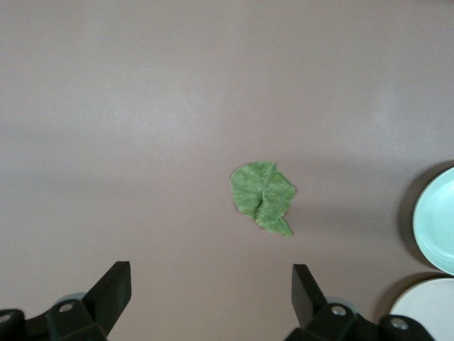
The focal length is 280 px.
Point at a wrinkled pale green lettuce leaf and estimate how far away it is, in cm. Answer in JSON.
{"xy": [262, 192], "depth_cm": 47.5}
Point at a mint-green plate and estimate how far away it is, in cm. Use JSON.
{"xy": [434, 209], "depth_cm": 46.5}
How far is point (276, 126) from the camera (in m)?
0.476
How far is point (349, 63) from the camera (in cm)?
45.5
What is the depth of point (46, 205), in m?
0.524
